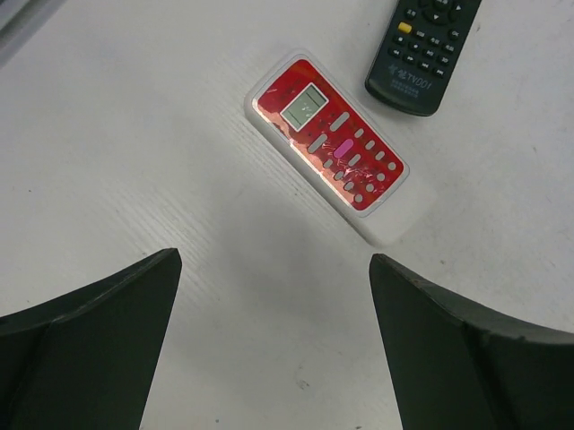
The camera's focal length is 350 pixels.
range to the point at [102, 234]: 23.1 centimeters
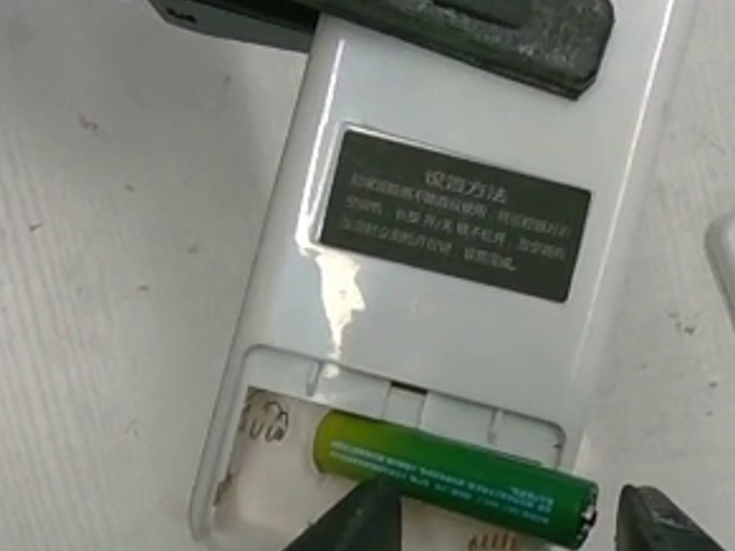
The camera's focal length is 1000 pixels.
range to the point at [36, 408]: 35.3 centimeters
